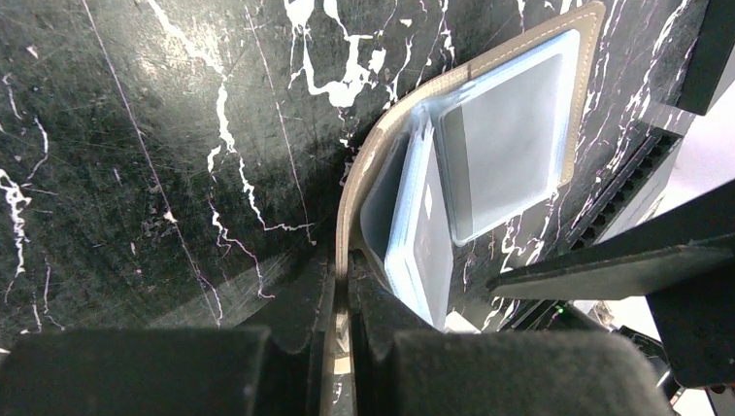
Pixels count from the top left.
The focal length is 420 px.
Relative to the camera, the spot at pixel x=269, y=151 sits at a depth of 12.4 centimetres.
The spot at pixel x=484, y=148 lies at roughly 17.7 centimetres from the camera.
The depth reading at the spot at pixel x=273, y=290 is 15.8 centimetres.
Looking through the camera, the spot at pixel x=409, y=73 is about 14.8 centimetres away.
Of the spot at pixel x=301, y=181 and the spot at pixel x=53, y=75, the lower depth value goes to the spot at pixel x=53, y=75.
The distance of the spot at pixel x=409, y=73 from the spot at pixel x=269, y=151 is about 5.8 centimetres.
